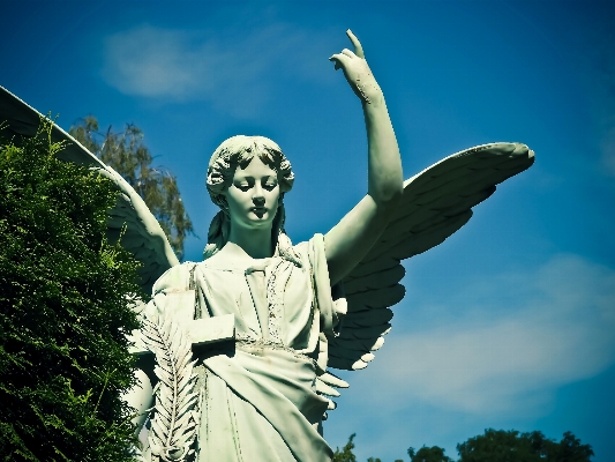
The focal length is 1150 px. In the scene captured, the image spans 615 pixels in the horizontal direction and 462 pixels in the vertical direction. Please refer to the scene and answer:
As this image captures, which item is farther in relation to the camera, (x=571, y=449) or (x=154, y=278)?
(x=571, y=449)

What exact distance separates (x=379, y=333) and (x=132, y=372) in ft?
6.86

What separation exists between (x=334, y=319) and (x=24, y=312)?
2109 millimetres

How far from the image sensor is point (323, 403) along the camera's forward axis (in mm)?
7410

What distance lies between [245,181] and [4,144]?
1730 millimetres

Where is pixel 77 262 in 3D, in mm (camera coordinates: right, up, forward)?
(-1480, -204, 7379)

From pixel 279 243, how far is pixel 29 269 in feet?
6.00

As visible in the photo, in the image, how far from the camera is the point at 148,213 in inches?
339

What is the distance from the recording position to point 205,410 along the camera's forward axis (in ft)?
23.5

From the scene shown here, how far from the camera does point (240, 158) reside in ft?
25.3

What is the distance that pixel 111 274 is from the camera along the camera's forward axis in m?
7.54

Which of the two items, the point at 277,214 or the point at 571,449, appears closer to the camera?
the point at 277,214

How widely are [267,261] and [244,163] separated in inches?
27.0

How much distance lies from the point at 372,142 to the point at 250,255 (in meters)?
1.22

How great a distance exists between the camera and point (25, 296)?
7.03 metres

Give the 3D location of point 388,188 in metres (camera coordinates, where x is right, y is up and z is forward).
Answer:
(0.53, 0.28, 7.54)

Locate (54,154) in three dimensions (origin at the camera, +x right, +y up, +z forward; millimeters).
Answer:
(-1813, 550, 8214)

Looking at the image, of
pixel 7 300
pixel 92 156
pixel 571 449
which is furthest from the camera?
pixel 571 449

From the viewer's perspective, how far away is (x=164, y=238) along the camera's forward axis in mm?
8622

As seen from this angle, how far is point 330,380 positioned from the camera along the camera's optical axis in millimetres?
7774

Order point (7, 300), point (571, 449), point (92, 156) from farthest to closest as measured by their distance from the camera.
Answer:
1. point (571, 449)
2. point (92, 156)
3. point (7, 300)

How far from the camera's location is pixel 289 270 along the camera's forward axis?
25.6 feet
